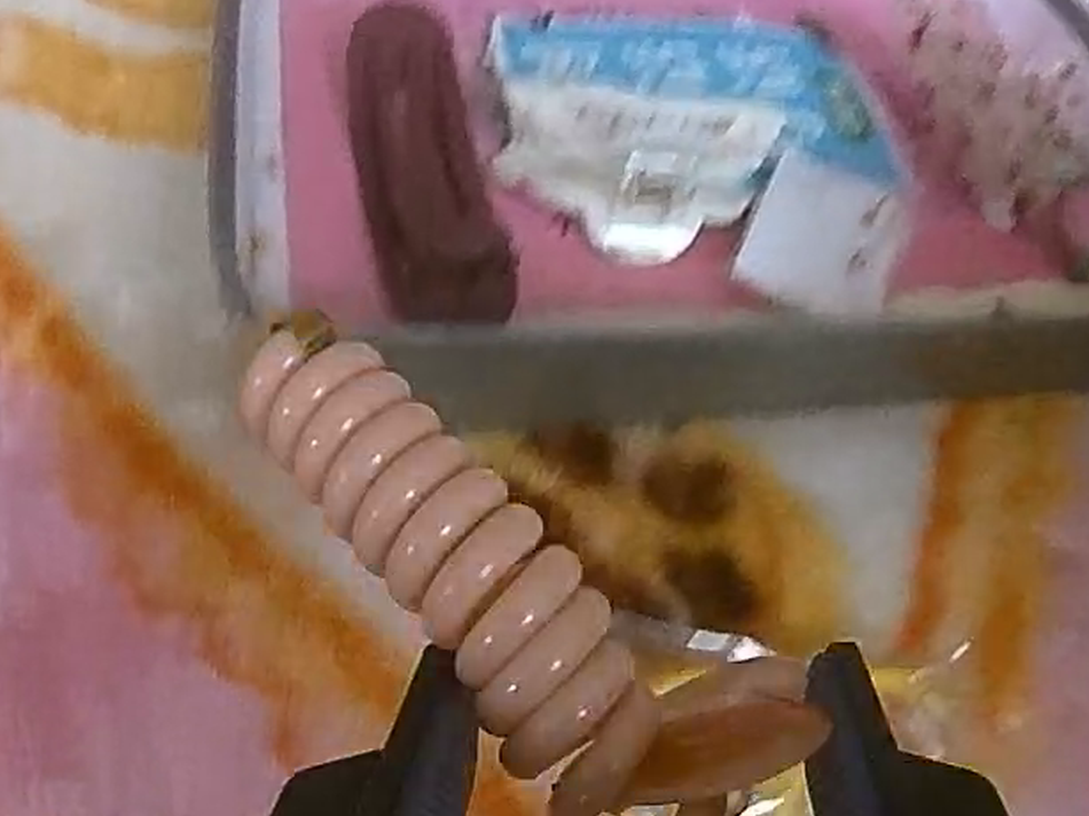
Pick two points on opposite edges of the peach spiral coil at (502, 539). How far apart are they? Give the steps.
Physical size ~ 6.9 cm
Edge pixels: (330, 337), (730, 805)
Size in the image = sqrt((730 - 330)**2 + (805 - 337)**2) = 616 px
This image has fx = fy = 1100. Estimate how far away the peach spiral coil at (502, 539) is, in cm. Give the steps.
Distance = focal length * physical size / size in the image = 1100 * 6.9 / 616 = 12.3 cm
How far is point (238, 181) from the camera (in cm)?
24.2
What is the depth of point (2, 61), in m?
0.272
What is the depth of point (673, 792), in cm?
11.2
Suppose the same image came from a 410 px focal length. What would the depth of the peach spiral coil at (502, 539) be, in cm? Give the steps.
Distance = focal length * physical size / size in the image = 410 * 6.9 / 616 = 4.6 cm
